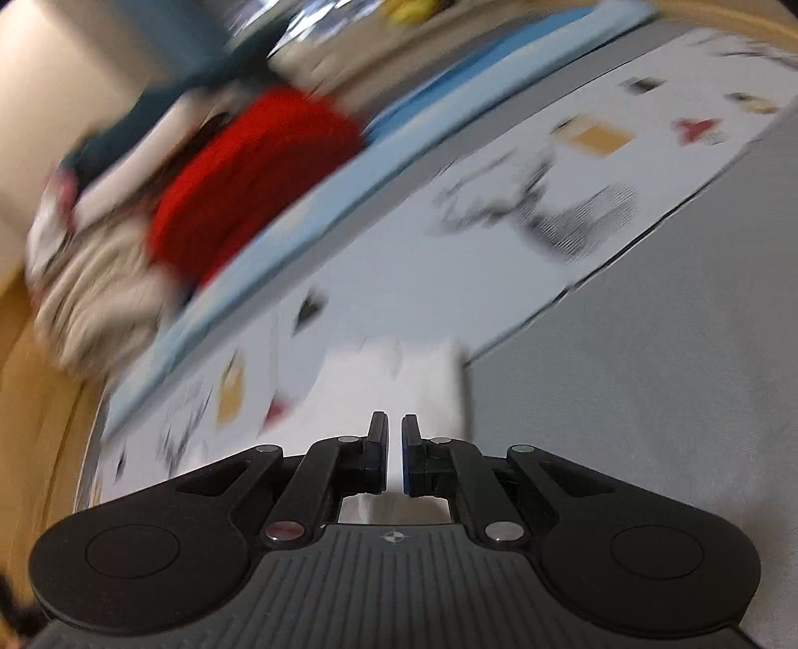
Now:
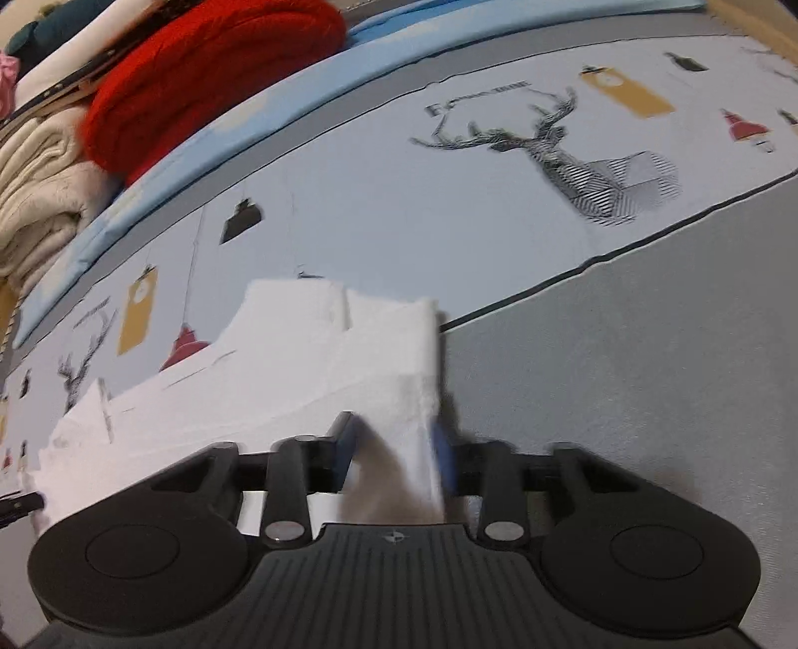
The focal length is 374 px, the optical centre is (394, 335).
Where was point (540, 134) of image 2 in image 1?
[524, 198]
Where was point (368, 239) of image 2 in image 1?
[408, 311]
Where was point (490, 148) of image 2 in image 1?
[487, 219]
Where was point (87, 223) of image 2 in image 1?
[166, 327]
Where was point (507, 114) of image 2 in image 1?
[499, 187]
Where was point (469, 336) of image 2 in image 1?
[485, 366]
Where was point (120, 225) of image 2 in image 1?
[200, 328]
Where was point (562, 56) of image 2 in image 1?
[539, 116]
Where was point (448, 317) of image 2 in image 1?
[468, 356]
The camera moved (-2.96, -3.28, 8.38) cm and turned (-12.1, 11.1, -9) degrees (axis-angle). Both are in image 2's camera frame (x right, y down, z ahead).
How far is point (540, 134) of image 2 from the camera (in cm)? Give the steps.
Same point in image 1: (524, 198)
Lens distortion: too large to triangulate
Depth by eye ~ 28.7 cm
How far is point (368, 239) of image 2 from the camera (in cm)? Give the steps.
Same point in image 1: (408, 311)
Lens distortion: small
Corrected for the turn = (408, 311) rotated by (12.1, -11.1, 9) degrees = (344, 226)
Parallax in x = 344 - 368 = -24 px
Pixels from centre = 344 - 394 = -50 px
Depth = (focal length * move right - pixels from centre * move ahead) / parallax = (374 * (-2.96) - (-50) * 8.38) / (-24) = (-1107.04 - (-419)) / (-24) = -688.04 / (-24) = 28.7 cm
